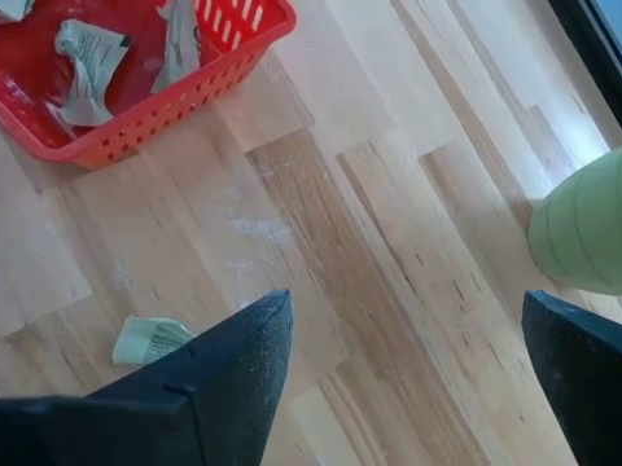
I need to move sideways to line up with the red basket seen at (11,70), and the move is 0.169 m left.
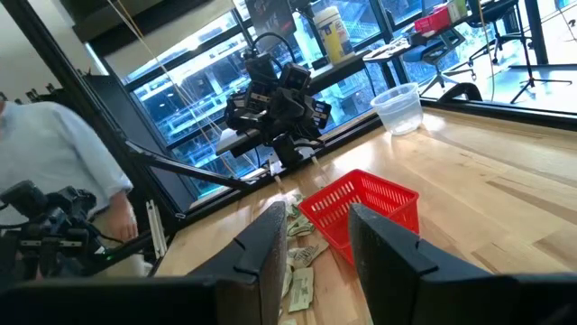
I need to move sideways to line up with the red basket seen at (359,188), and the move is 0.093 m right.
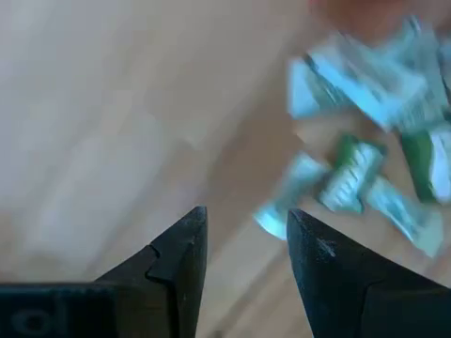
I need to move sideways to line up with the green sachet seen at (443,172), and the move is 0.132 m right.
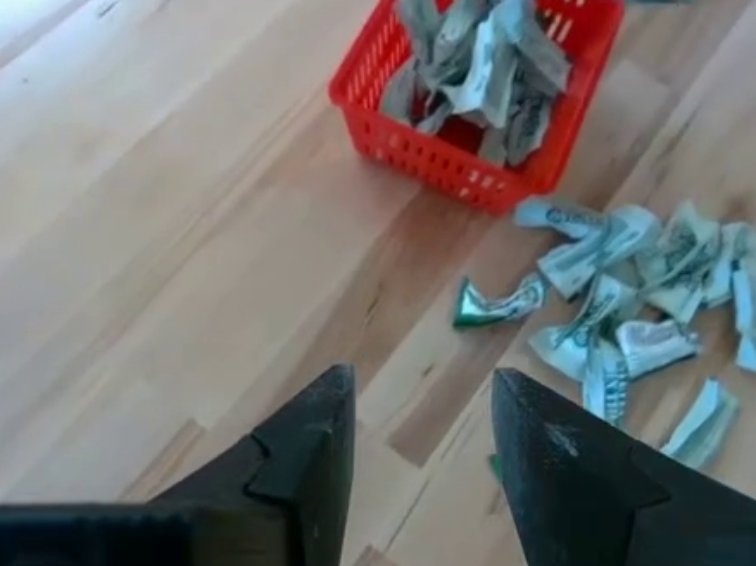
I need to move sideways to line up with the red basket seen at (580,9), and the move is 0.104 m right.
